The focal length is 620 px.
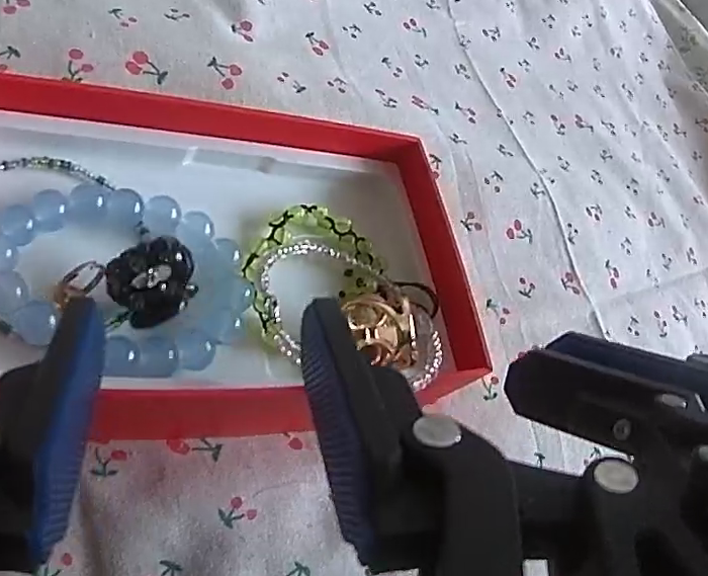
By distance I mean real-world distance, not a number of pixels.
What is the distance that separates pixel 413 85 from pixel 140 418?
0.251m

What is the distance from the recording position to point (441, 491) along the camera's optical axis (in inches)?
3.16

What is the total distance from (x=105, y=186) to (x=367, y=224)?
9.2cm

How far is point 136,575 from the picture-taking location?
0.161 meters

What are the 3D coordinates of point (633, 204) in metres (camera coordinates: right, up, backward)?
(0.197, 0.047, -0.400)

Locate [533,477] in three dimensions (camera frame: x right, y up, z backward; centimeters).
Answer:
(2.7, -2.8, -8.6)

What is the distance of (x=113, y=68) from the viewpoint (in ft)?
0.733

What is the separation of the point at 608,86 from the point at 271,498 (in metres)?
0.429

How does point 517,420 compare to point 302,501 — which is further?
point 517,420

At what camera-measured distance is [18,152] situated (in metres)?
0.158

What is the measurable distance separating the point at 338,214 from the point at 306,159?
0.022m

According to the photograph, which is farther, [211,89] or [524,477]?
[211,89]

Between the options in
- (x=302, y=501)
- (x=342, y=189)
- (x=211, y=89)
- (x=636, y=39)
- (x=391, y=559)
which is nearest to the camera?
(x=391, y=559)

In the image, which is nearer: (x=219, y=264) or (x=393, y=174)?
(x=219, y=264)

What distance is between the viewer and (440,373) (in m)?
0.202

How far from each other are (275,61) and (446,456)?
236mm

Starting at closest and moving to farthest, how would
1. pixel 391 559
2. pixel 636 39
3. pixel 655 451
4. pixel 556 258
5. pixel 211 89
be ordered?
pixel 391 559 → pixel 655 451 → pixel 211 89 → pixel 556 258 → pixel 636 39

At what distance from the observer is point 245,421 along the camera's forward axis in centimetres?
17.8

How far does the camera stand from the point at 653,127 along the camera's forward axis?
48.3 centimetres

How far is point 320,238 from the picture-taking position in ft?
0.682

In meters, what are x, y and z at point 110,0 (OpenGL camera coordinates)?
(-0.106, 0.128, -0.241)

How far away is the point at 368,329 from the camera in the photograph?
19.1 cm

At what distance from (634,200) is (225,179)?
12.53 inches
